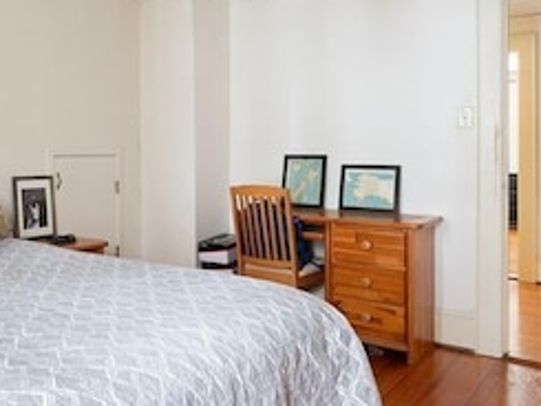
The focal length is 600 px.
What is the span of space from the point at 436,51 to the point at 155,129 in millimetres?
1898

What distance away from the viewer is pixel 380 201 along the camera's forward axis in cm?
426

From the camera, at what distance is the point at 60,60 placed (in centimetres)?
367

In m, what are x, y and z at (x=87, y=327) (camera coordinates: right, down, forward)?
(-0.49, 0.33, 1.57)

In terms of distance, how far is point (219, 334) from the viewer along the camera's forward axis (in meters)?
1.63

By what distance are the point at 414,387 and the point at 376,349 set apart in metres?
0.56

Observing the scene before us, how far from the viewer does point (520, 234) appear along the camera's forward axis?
606 centimetres

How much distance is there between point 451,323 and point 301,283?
0.99 meters

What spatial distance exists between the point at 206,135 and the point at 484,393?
224 centimetres

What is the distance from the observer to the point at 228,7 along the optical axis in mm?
4595

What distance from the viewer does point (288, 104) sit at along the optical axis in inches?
178

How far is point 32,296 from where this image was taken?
1847 millimetres

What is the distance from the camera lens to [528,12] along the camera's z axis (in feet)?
18.6

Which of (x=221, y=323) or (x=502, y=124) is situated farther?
(x=502, y=124)

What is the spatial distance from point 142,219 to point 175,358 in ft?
10.3

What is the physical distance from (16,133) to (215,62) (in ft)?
5.49

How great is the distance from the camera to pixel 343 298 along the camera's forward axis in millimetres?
3893

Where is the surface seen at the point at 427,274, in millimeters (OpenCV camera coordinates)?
(858, 408, 4018)

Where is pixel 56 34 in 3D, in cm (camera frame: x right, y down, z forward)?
(-137, -109, 362)
